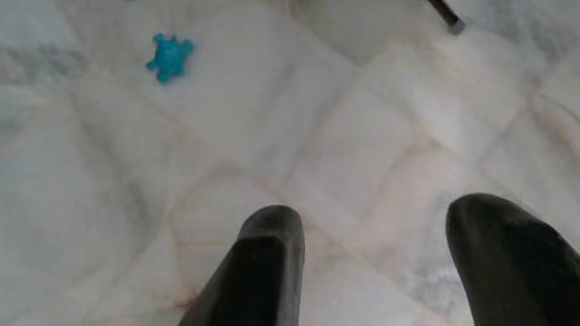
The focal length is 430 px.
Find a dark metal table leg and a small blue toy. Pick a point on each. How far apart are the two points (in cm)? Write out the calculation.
Dark metal table leg: pixel (445, 11), depth: about 79.5 cm
Small blue toy: pixel (172, 51), depth: about 74.3 cm
Difference across the image: about 50.2 cm
Depth difference = 79.5 - 74.3 = 5.2 cm
Distance = sqrt(difference across the image^2 + depth difference^2) = sqrt(50.2^2 + 5.2^2) = 50.5 cm
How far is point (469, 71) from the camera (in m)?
0.816
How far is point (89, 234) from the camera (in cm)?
66.5
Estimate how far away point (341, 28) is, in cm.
81.7
